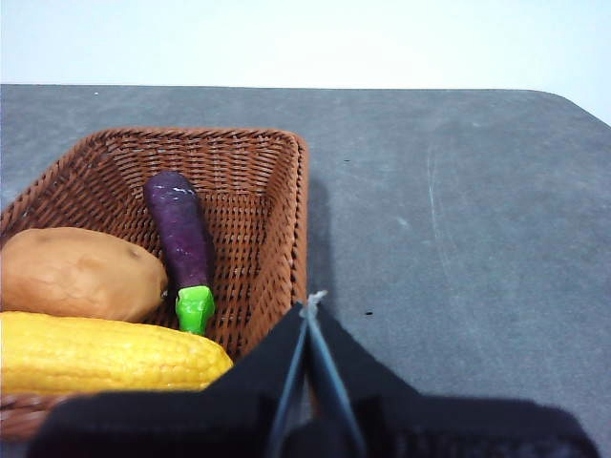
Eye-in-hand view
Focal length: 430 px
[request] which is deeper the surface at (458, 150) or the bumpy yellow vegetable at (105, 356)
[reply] The surface at (458, 150).
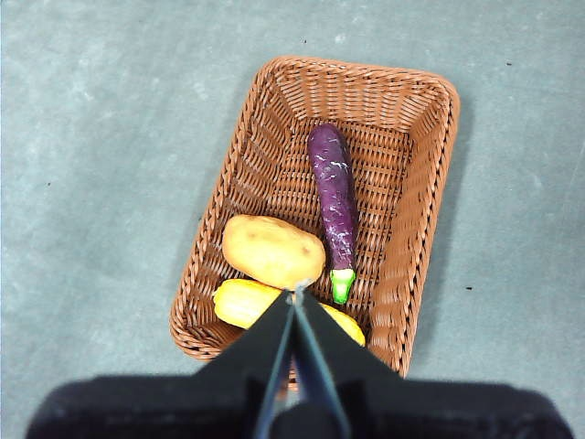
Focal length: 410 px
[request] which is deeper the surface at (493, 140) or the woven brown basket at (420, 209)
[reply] The surface at (493, 140).
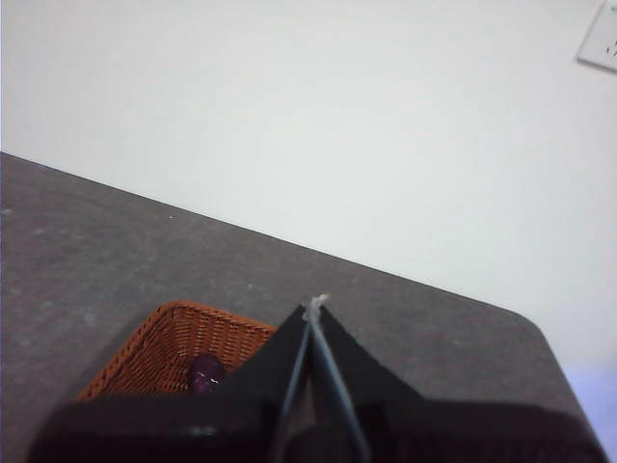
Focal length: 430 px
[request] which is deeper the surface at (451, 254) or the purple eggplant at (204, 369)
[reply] The surface at (451, 254).
